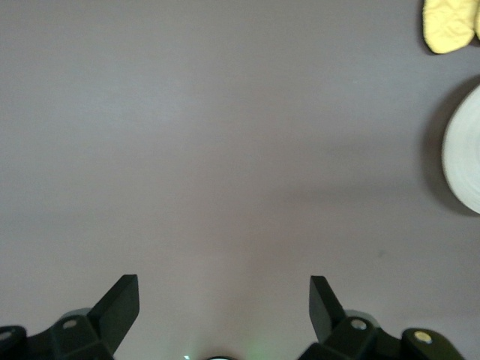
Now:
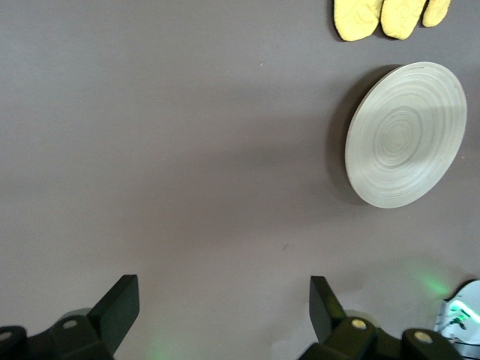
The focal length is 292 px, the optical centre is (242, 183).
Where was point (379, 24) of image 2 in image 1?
[475, 34]
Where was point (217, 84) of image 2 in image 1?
[316, 100]
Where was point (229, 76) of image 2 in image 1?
[327, 93]
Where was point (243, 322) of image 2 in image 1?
hidden
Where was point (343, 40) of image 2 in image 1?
[435, 53]
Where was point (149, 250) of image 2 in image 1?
[255, 242]
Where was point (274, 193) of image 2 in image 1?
[369, 197]
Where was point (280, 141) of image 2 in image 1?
[373, 148]
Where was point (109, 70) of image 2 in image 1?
[234, 94]
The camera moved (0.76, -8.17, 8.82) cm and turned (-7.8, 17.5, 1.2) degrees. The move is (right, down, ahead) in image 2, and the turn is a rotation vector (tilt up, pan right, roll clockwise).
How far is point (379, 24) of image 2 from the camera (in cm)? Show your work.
In image 1: (475, 34)
Lens distortion: small
Corrected for the turn = (475, 34) rotated by (7.8, -17.5, -1.2) degrees = (363, 8)
Disparity in x = 363 - 379 = -16 px
Pixels from centre = 363 - 242 = 121 px
Depth = (focal length * move right - pixels from centre * move ahead) / disparity = (292 * 0.76 - 121 * 8.82) / (-16) = (221.92 - 1067.22) / (-16) = -845.3 / (-16) = 52.8 cm
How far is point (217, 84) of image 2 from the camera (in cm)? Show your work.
In image 1: (316, 100)
Lens distortion: small
Corrected for the turn = (316, 100) rotated by (7.8, -17.5, -1.2) degrees = (224, 57)
Disparity in y = 57 - 84 = -27 px
Pixels from centre = 57 - 183 = -126 px
Depth = (focal length * move down - pixels from centre * move ahead) / disparity = (292 * (-8.17) - (-126) * 8.82) / (-27) = (-2385.64 - (-1111.32)) / (-27) = -1274.32 / (-27) = 47.2 cm
